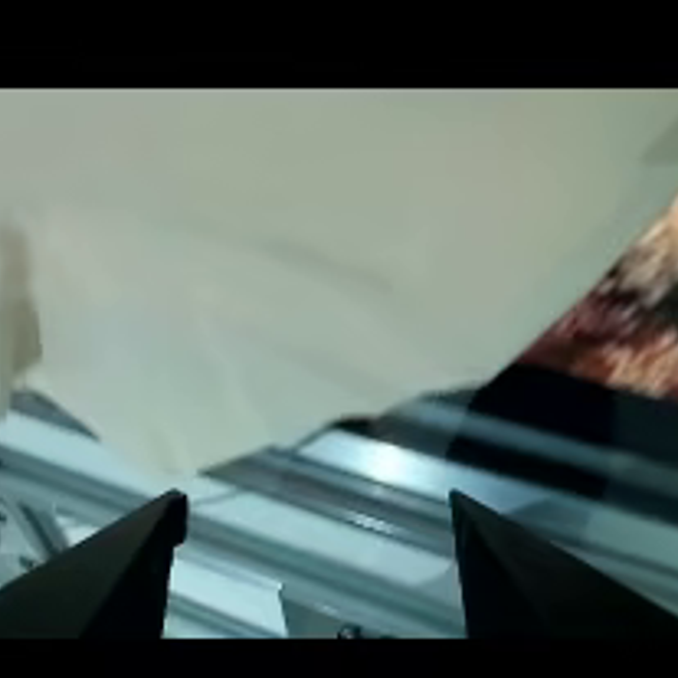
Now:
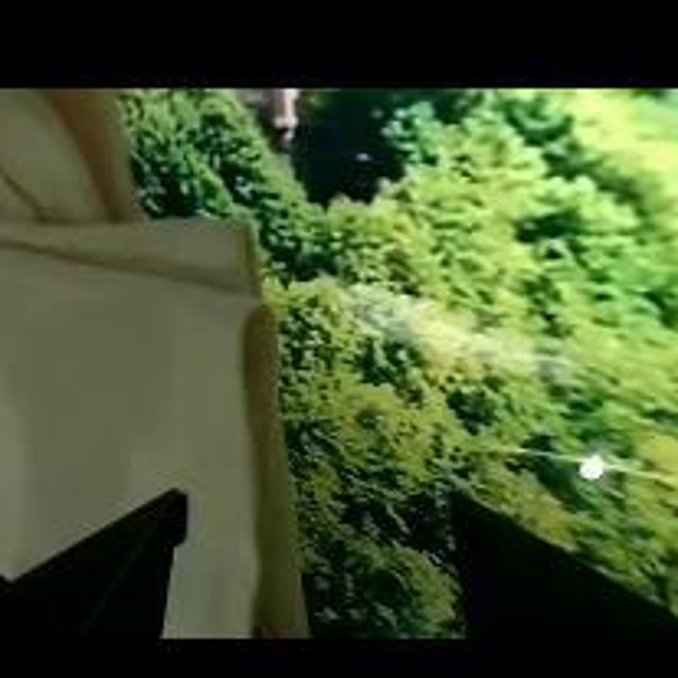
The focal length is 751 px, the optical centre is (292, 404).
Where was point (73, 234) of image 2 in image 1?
out of view
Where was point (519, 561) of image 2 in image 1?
on the gripper
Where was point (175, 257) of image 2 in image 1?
out of view
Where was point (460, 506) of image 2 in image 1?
on the gripper
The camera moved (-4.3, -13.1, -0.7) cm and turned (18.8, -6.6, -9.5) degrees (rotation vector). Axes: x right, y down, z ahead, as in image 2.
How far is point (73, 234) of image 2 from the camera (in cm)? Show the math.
Same point in image 1: out of view, so can't triangulate
Estimated depth: about 24.2 cm
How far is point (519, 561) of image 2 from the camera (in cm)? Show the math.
Same point in image 1: it moves with the camera, so can't triangulate
Estimated depth: about 12.8 cm
